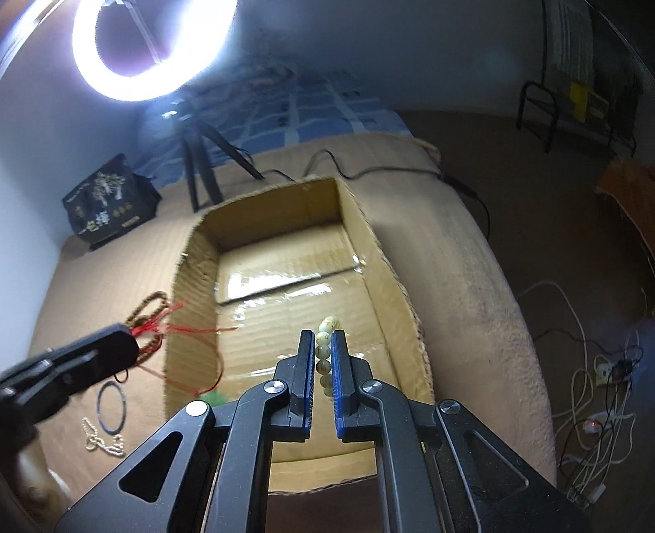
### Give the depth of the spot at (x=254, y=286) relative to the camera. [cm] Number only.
24.8

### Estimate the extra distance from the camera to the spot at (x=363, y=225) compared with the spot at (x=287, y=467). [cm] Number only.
6.1

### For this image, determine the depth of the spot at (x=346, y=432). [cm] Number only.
6.4

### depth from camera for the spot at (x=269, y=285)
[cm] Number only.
24.5

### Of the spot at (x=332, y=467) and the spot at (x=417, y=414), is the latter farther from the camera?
No.

